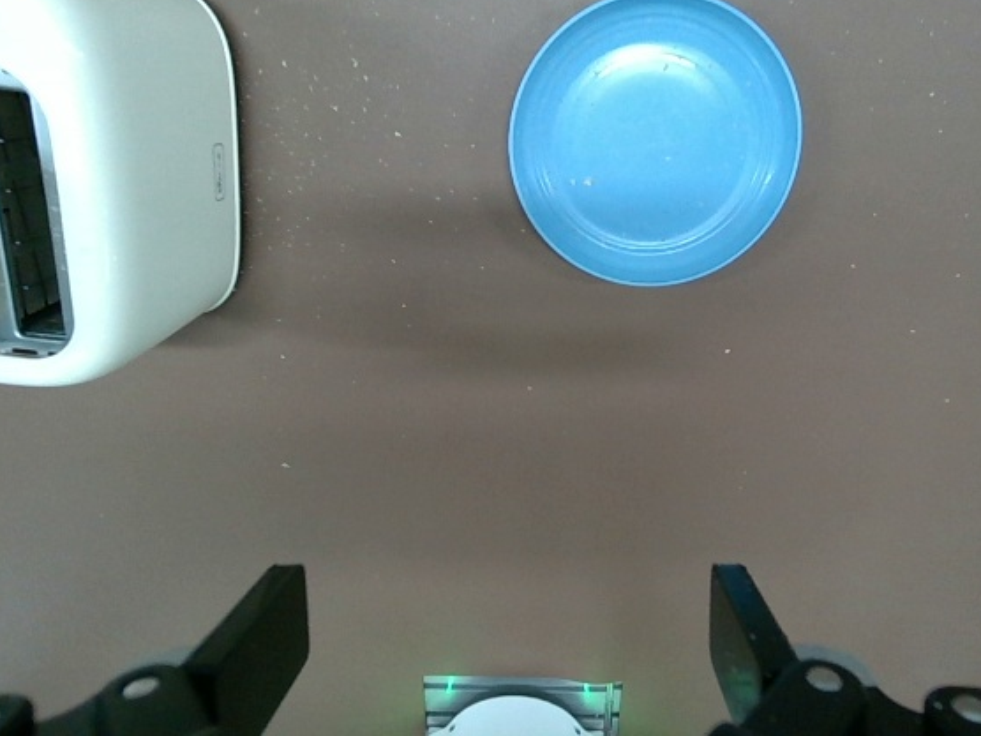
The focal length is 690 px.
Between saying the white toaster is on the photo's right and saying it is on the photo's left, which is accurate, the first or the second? the second
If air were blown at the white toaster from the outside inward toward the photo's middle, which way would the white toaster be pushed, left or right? right
